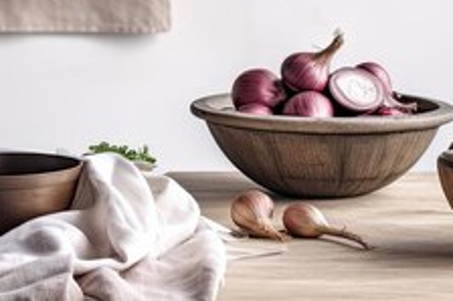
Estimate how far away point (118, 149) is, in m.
2.695
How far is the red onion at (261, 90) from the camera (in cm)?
251.6
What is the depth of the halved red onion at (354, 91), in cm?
248.4
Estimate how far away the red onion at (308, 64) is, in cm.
248.2
